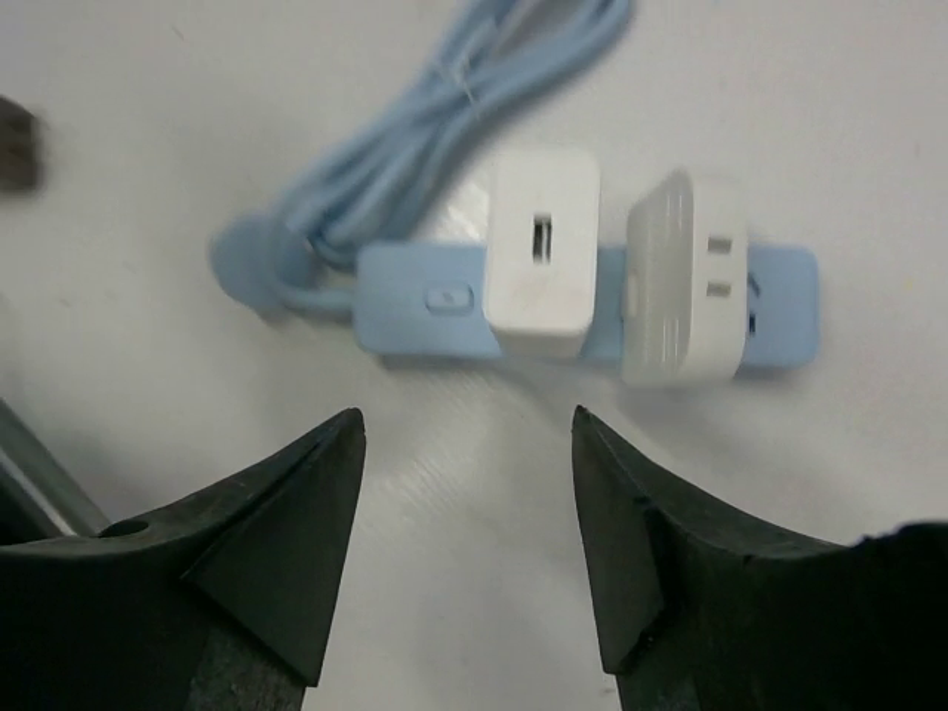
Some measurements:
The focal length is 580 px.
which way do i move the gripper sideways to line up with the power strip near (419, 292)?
Left
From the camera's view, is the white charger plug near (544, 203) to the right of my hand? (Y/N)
Y
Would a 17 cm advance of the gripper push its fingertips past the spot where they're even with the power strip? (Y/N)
Y
